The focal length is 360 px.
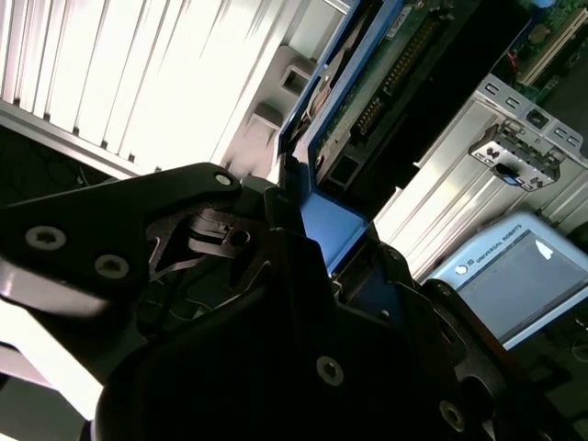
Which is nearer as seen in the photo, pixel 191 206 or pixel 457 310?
pixel 191 206

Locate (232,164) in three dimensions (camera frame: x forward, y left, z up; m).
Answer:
(0.508, 0.084, 0.075)

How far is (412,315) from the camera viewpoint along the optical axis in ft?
0.310

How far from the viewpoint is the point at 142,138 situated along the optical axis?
0.499 meters

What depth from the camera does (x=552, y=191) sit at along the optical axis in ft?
1.712

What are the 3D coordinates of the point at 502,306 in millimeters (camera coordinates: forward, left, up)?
(603, -350, -147)

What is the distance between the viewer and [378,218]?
1.819 feet

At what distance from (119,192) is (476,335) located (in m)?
0.107

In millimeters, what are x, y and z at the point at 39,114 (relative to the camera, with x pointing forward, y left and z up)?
(484, 341, 140)

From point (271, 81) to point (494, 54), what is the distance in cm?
37.8

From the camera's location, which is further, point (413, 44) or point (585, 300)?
point (585, 300)

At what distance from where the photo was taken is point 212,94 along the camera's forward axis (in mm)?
466

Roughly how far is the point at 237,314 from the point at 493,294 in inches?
24.44

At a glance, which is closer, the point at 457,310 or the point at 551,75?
the point at 457,310

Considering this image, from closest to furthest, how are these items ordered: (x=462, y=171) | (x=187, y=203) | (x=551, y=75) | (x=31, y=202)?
(x=31, y=202)
(x=187, y=203)
(x=551, y=75)
(x=462, y=171)

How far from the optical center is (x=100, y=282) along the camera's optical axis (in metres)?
0.065

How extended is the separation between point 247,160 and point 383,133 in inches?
15.63

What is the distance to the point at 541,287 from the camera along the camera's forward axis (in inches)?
23.03

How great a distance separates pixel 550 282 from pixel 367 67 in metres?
0.603

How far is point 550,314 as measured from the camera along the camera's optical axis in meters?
0.621

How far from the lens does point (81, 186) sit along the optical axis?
4.748 feet

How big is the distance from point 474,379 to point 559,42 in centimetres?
45.5

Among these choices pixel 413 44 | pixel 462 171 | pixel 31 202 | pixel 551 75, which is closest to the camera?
pixel 31 202
